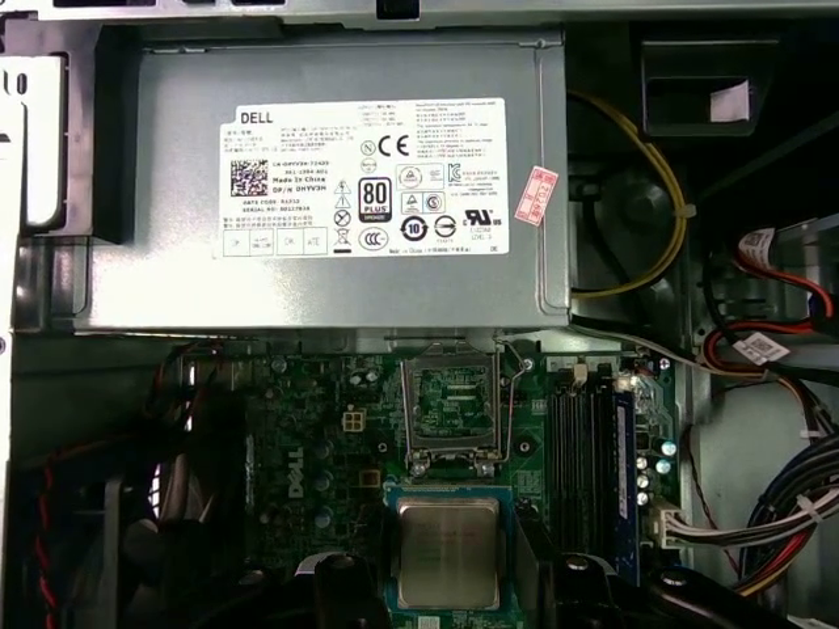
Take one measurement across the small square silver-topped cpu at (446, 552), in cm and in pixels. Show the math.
Physical size ≈ 2.8 cm
Opposite edges: (400, 552), (497, 552)
Size in pixels = 497 - 400 = 97 px
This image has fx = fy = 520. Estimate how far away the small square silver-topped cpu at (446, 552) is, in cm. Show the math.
Distance from the camera = focal length * physical size / size in pixels = 520 * 2.8 / 97 = 15.0 cm
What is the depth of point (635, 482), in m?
0.240
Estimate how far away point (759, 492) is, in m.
0.282
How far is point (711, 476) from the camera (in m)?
0.281
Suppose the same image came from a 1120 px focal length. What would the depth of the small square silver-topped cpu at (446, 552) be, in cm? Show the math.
Distance from the camera = focal length * physical size / size in pixels = 1120 * 2.8 / 97 = 32.3 cm
